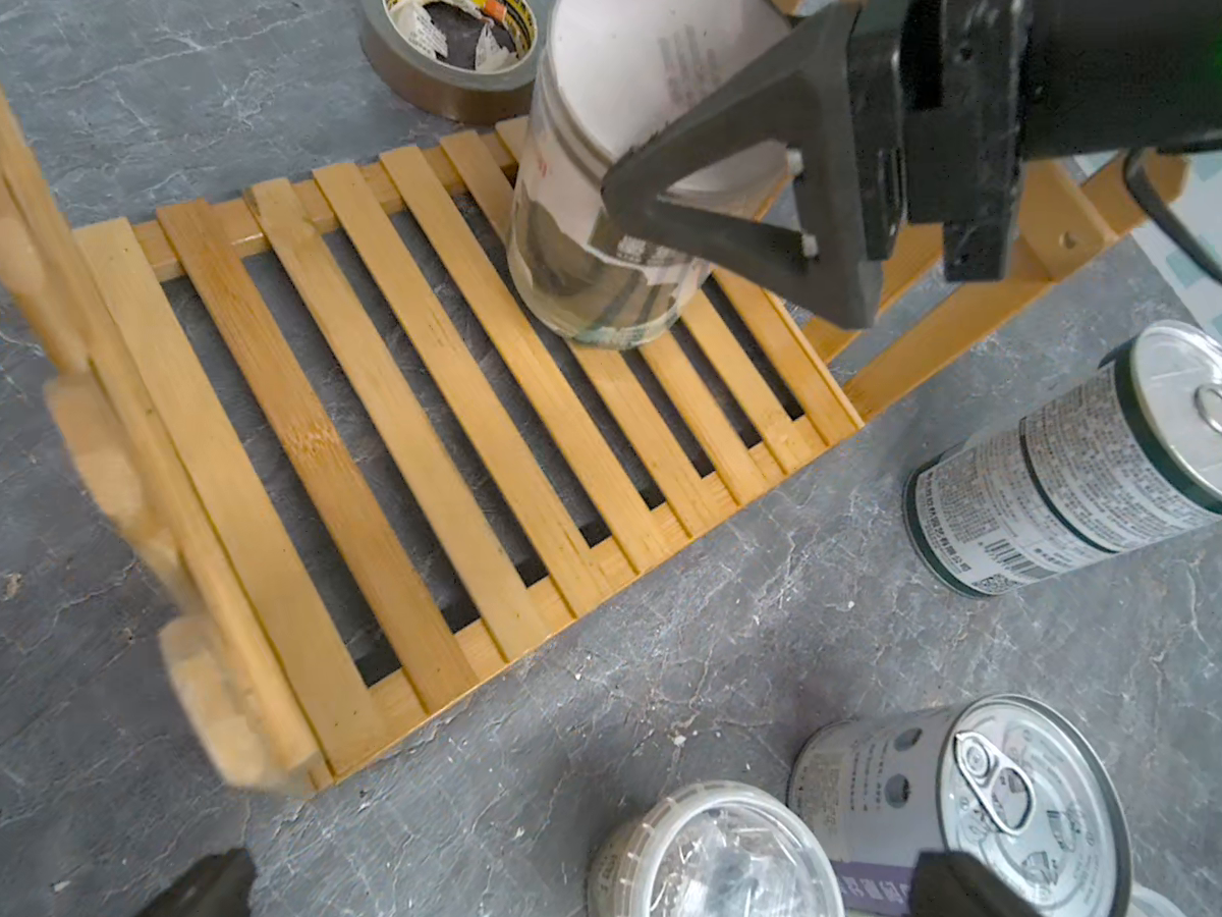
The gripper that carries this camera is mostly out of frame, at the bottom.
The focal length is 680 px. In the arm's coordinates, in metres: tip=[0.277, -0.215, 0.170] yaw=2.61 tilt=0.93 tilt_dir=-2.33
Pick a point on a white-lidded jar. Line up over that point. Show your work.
White-lidded jar: pixel (709, 883)
Where the gripper would land: (439, 864)
Gap right in the image ≈ 0.071 m
Gap up in the image ≈ -0.003 m
Image right, in the arm's axes = (cos(yaw), sin(yaw)) = (cos(2.61), sin(2.61)) = (-0.862, 0.507)
Image up, in the arm's axes = (-sin(yaw), cos(yaw)) = (-0.507, -0.862)
Move = gap right · image right + gap up · image up = 0.071 · (-0.862, 0.507) + (-0.003) · (-0.507, -0.862) = (-0.060, 0.039) m
Target = tip + move = (0.277, -0.215) + (-0.060, 0.039) = (0.217, -0.176) m
Distance to move = √((-0.060)² + 0.039²) = 0.072 m
Lined up to begin with (within 0.02 m)? 0.072 ≥ 0.02, so no
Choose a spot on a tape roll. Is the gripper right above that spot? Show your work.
Tape roll: pixel (451, 39)
Where the gripper would land: (439, 864)
Gap right in the image ≈ -0.025 m
Gap up in the image ≈ 0.368 m
Image right, in the arm's axes = (cos(yaw), sin(yaw)) = (cos(2.61), sin(2.61)) = (-0.862, 0.507)
Image up, in the arm's axes = (-sin(yaw), cos(yaw)) = (-0.507, -0.862)
Move = gap right · image right + gap up · image up = -0.025 · (-0.862, 0.507) + 0.368 · (-0.507, -0.862) = (-0.165, -0.330) m
Target = tip + move = (0.277, -0.215) + (-0.165, -0.330) = (0.112, -0.545) m
Distance to move = √((-0.165)² + (-0.330)²) = 0.369 m
Lined up (within 0.02 m)? 0.369 ≥ 0.02, so no
